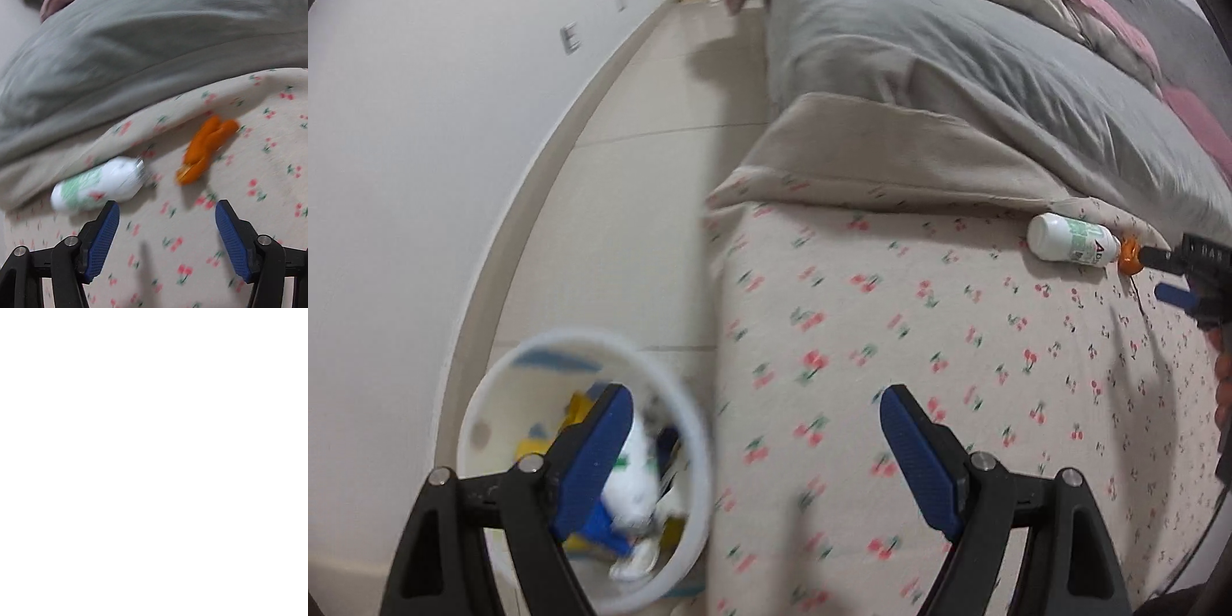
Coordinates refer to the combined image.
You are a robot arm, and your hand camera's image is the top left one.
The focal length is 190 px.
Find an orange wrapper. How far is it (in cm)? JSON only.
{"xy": [205, 148], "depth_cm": 14.4}
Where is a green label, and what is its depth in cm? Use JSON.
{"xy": [74, 190], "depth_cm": 15.3}
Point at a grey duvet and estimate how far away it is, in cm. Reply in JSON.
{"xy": [167, 32], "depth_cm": 13.1}
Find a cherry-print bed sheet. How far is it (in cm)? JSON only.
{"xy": [304, 185], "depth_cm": 11.9}
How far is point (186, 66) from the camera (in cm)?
15.3
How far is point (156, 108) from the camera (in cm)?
15.8
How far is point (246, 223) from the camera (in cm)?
8.5
